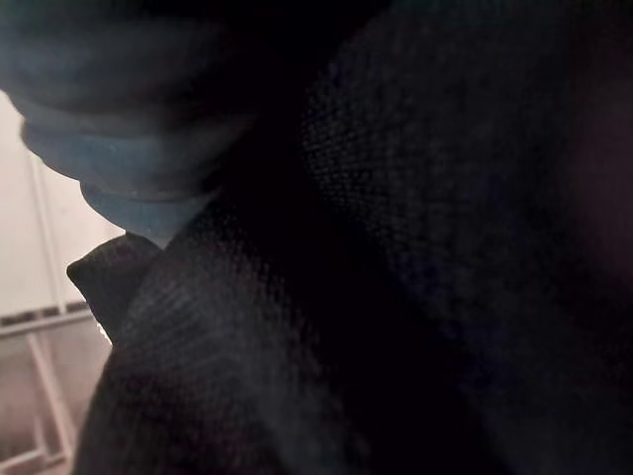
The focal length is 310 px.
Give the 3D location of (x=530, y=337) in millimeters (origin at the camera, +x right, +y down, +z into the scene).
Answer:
(30, 11, 41)

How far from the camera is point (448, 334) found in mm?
45

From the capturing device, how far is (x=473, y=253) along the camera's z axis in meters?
0.04

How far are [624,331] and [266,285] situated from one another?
50 millimetres

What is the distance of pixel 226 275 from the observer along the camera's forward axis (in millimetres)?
60

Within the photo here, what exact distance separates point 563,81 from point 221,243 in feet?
0.19

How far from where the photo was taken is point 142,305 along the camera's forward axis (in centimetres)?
6.8

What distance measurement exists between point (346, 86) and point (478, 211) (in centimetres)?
3.2

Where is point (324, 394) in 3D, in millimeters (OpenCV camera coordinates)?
(3, 20, 44)

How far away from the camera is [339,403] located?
1.69 inches

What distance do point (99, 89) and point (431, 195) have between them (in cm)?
5.7

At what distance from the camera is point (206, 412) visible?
0.171ft

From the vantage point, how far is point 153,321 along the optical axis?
6.4cm

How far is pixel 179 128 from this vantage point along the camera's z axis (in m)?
0.06

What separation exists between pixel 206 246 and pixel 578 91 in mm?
64

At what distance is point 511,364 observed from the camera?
0.134 feet

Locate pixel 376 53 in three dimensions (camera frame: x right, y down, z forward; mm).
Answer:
(12, -33, 52)

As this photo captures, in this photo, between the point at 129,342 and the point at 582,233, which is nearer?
the point at 582,233

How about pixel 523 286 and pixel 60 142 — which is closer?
pixel 523 286

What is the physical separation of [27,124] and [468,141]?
0.276 ft
